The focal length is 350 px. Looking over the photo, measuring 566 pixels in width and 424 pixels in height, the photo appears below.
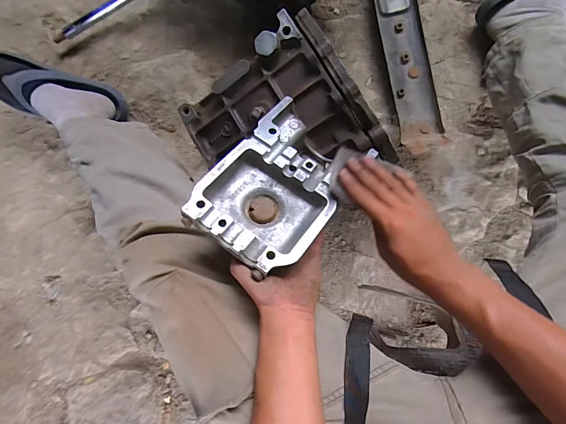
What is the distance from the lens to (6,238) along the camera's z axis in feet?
2.38

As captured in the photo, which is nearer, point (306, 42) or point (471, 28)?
point (306, 42)

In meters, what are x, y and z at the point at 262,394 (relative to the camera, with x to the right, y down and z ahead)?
(-0.018, 0.164, 0.316)

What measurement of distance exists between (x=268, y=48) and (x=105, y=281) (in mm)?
536

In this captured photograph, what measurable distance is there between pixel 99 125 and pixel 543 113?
69.4cm

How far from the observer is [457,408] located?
31.9 centimetres

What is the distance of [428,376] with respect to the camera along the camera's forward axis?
1.151ft

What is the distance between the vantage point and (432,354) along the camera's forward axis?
1.444 ft

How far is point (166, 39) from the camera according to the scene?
2.301ft

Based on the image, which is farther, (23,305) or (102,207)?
(23,305)

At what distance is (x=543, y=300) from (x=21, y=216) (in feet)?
2.91

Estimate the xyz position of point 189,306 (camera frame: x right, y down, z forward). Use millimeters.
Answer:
(-99, 101, 377)

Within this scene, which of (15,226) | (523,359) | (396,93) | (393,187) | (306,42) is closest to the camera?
(523,359)

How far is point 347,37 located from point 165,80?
36.2 cm

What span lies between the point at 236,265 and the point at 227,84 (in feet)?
0.96

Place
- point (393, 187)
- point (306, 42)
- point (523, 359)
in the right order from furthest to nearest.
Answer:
point (306, 42), point (393, 187), point (523, 359)

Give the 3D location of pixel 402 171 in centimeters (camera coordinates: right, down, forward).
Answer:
(14.4, -4.9, 42.6)

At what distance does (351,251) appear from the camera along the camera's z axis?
2.230ft

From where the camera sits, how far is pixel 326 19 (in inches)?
26.63

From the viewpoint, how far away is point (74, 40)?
2.358 ft

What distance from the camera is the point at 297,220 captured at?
0.41 metres

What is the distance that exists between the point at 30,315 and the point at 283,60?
0.72m
